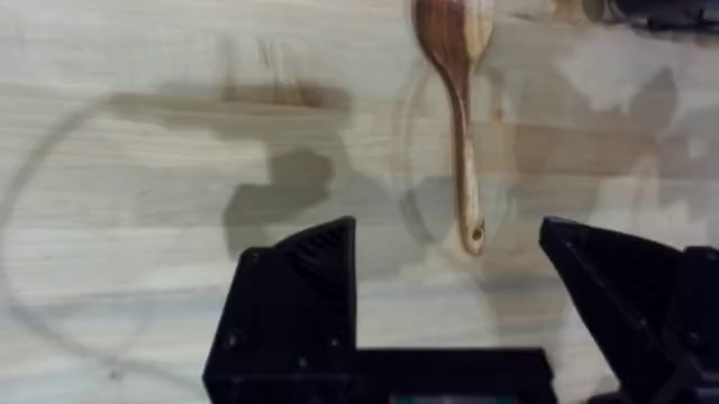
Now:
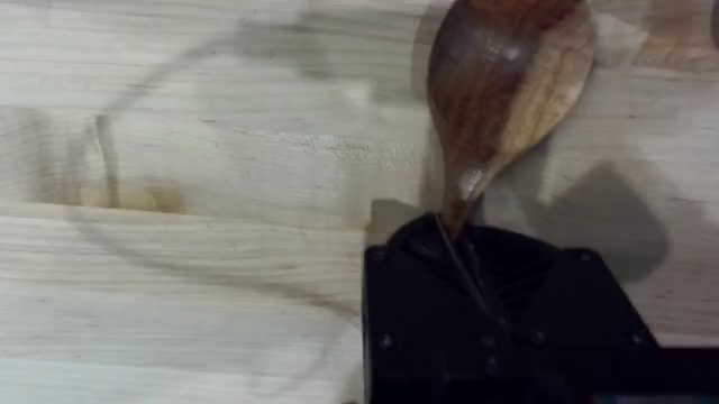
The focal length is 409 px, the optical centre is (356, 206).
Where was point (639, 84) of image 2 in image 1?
[555, 31]
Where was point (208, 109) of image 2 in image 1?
[338, 37]
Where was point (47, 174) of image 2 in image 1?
[229, 79]
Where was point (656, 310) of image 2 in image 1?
[574, 159]
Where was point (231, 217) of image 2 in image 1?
[350, 108]
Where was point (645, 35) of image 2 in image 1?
[555, 5]
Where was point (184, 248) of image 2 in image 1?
[320, 131]
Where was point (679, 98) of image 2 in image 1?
[572, 39]
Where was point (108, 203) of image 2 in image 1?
[270, 100]
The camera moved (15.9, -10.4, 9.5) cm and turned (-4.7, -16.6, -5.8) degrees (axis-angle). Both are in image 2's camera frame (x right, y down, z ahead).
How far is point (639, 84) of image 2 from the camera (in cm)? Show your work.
In image 1: (555, 31)
Lens distortion: small
Corrected for the turn = (555, 31) rotated by (4.7, 16.6, 5.8) degrees = (772, -23)
Disparity in x = 772 - 639 = 133 px
Pixels from centre = 772 - 356 = 416 px
Depth = (focal length * move right - pixels from centre * move ahead) / disparity = (409 * 15.9 - 416 * 9.5) / 133 = (6503.1 - 3952) / 133 = 2551.1 / 133 = 19.2 cm
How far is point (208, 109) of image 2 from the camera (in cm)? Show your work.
In image 1: (338, 37)
Lens distortion: small
Corrected for the turn = (338, 37) rotated by (4.7, 16.6, 5.8) degrees = (481, -6)
Disparity in x = 481 - 208 = 273 px
Pixels from centre = 481 - 356 = 125 px
Depth = (focal length * move right - pixels from centre * move ahead) / disparity = (409 * 15.9 - 125 * 9.5) / 273 = (6503.1 - 1187.5) / 273 = 5315.6 / 273 = 19.5 cm
